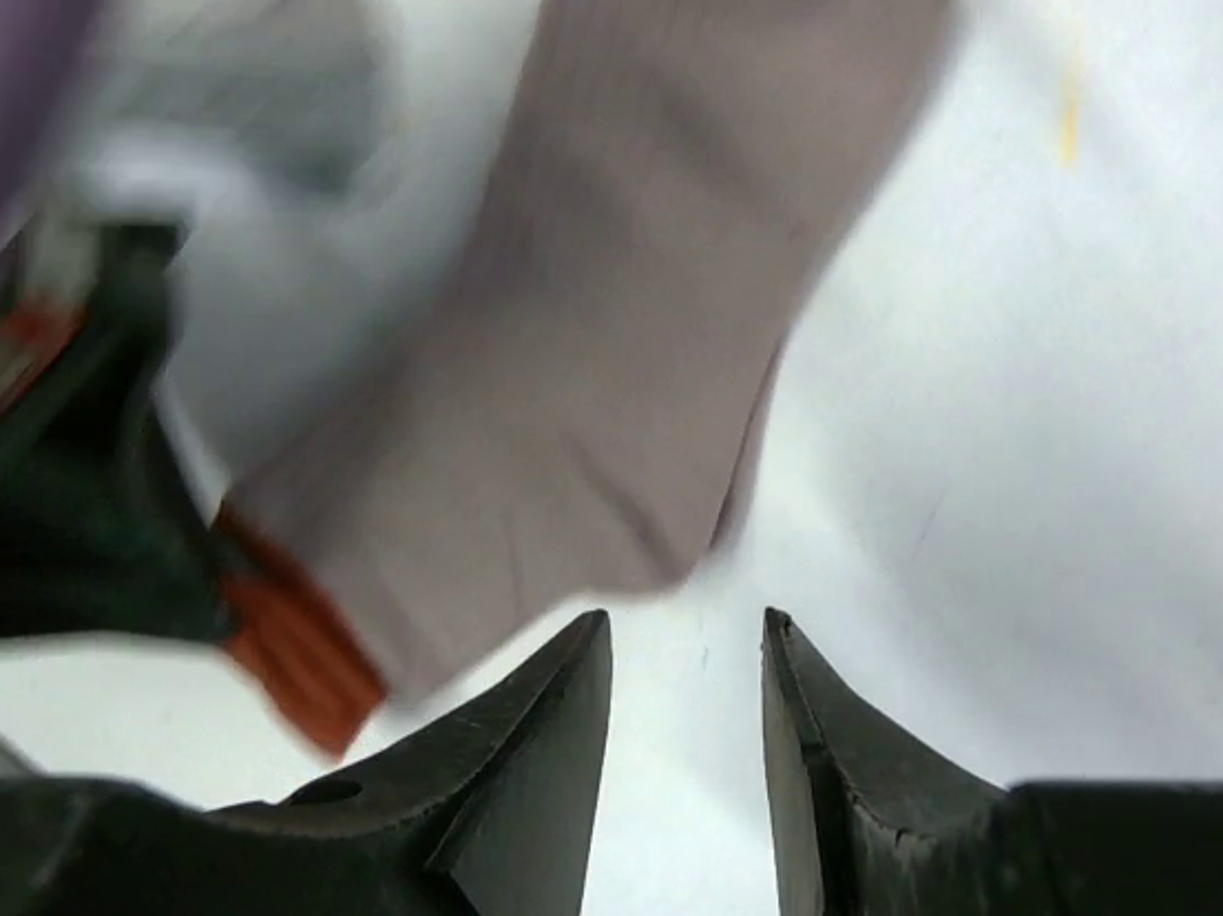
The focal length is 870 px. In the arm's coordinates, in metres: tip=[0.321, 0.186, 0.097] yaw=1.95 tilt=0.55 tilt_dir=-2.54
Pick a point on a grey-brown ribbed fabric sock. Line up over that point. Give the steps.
Grey-brown ribbed fabric sock: at (542, 454)
Spot straight below the gripper: (744, 486)
Gap right in the image ≈ -0.054 m
Gap up in the image ≈ 0.008 m
Image right, in the arm's axes = (cos(yaw), sin(yaw)) = (cos(1.95), sin(1.95)) = (-0.370, 0.929)
Image up, in the arm's axes = (-sin(yaw), cos(yaw)) = (-0.929, -0.370)
Move = gap right * image right + gap up * image up = -0.054 * (-0.370, 0.929) + 0.008 * (-0.929, -0.370) = (0.013, -0.053) m
Goal = tip + move = (0.321, 0.186) + (0.013, -0.053) = (0.334, 0.133) m
Length of the move = sqrt(0.013^2 + (-0.053)^2) = 0.055 m
Lined up already (within 0.02 m)? 0.055 >= 0.02, so no
